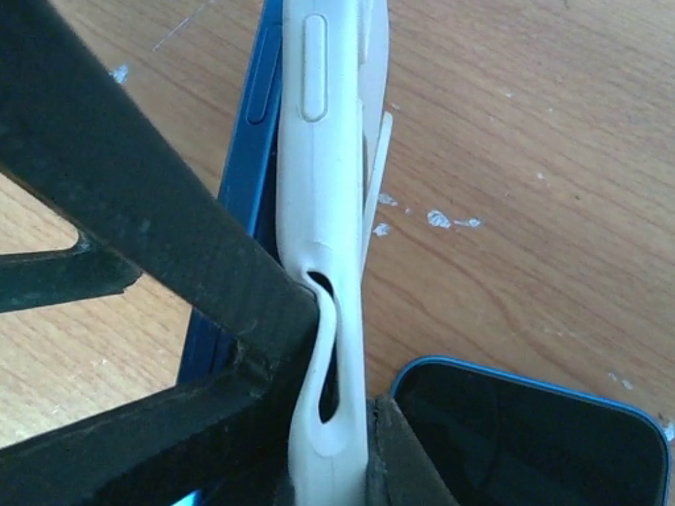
Which is closer: pixel [267, 481], pixel [209, 185]?
1) pixel [267, 481] 2) pixel [209, 185]
-> 1
Give me the range from the camera to pixel [521, 114].
1) 0.090 meters 2) 0.154 meters
-> 2
what is distance of pixel [584, 33] to the camera
1) 0.748 meters 2) 0.157 meters 3) 0.342 meters
-> 2
